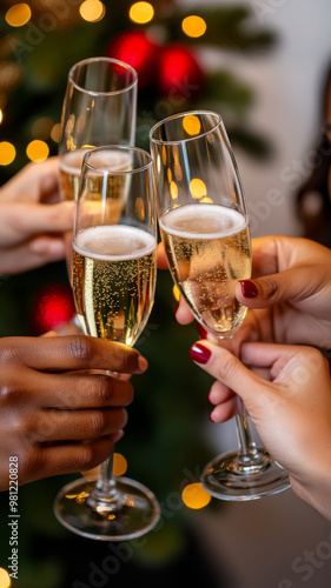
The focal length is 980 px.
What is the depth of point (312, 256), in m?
0.63
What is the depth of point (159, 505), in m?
0.60
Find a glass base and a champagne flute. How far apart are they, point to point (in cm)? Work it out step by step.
Glass base: at (106, 510), depth ≈ 58.7 cm
Champagne flute: at (112, 319), depth ≈ 54.7 cm
Offset in the image plane ≈ 11.6 cm
Depth offset = 58.7 - 54.7 = 4.0 cm
Total distance = sqrt(offset in the image plane^2 + depth offset^2) = sqrt(11.6^2 + 4.0^2) = 12.3 cm
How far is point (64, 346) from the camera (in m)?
0.54
